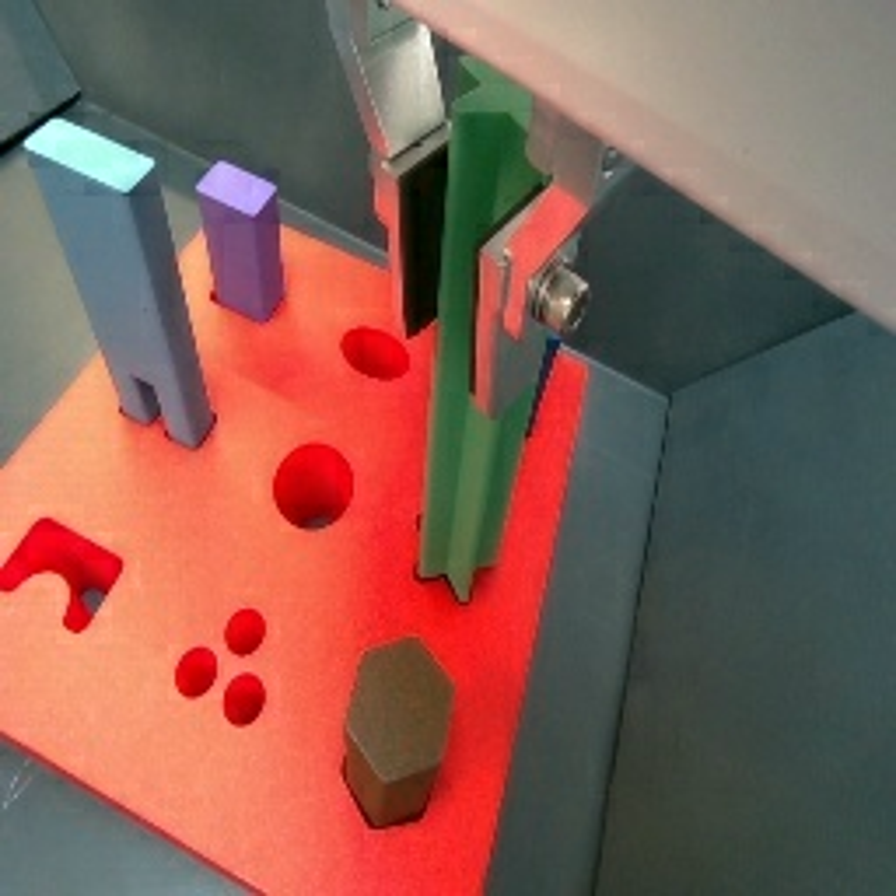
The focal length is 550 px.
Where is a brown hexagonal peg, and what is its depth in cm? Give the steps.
Location: (400, 712)
Endpoints: (349, 726), (446, 740)
Size in the image = √((446 - 349)² + (740 - 726)²) = 98 px
Physical size ≈ 2.8 cm
Distance from the camera = focal length × physical size / size in the image = 550 × 2.8 / 98 = 15.7 cm
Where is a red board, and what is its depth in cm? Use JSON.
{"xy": [243, 775], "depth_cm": 19.0}
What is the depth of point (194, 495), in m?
0.237
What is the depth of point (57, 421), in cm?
24.4
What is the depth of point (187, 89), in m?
0.401
